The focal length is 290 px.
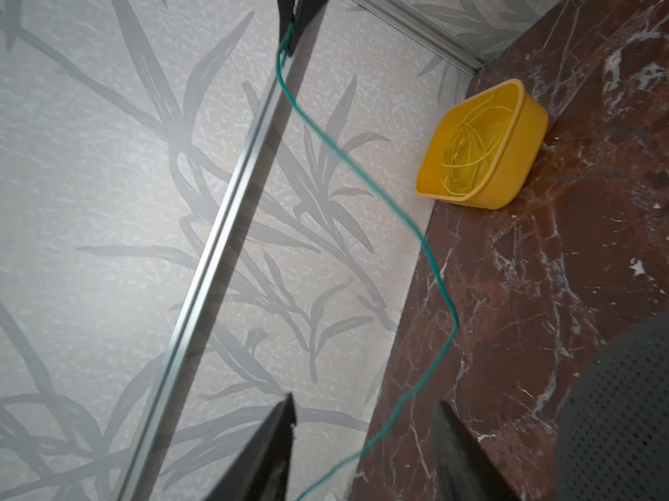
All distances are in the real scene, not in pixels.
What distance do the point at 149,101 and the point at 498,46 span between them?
72.1 cm

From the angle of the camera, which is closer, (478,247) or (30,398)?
(478,247)

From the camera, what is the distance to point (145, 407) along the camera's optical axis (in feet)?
1.699

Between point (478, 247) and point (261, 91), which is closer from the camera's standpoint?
point (478, 247)

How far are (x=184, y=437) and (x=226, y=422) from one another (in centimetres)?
7.1

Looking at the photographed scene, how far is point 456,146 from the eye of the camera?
1.814 ft

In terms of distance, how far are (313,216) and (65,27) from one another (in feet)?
1.660

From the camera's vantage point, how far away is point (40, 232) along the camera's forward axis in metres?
0.532

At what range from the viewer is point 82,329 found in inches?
21.29

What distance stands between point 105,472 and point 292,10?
0.709 meters

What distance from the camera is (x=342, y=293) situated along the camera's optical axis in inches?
24.59

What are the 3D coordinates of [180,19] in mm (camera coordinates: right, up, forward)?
(-282, 403, 576)

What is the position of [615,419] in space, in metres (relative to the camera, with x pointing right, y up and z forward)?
(0.166, -0.093, 0.157)

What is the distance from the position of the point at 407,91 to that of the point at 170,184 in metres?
0.531

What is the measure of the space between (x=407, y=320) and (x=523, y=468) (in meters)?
0.311

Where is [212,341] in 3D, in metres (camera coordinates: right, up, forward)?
(-0.225, -0.161, 0.577)

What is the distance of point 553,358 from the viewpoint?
0.875ft

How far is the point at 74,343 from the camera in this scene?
21.19 inches

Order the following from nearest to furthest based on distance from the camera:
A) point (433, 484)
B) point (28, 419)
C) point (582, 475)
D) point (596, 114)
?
point (582, 475) → point (596, 114) → point (433, 484) → point (28, 419)

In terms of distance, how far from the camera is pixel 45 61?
0.536m

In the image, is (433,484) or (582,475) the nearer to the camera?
(582,475)

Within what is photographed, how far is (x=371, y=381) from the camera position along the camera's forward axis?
63.0 centimetres

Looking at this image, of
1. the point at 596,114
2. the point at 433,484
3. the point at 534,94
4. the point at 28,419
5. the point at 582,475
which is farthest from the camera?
the point at 28,419
